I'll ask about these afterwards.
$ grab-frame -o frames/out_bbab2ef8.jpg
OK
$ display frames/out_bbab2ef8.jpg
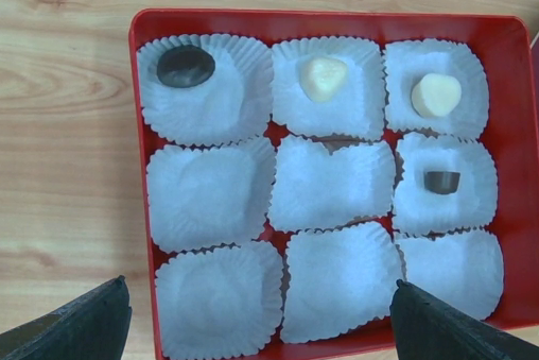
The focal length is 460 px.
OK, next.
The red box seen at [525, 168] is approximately 0.256m in width.
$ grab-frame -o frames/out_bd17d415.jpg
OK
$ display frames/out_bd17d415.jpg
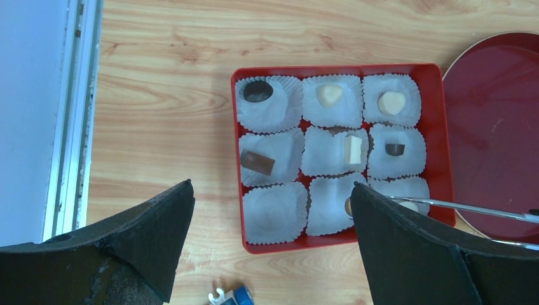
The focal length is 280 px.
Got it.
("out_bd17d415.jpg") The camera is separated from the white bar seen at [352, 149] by 0.344m.
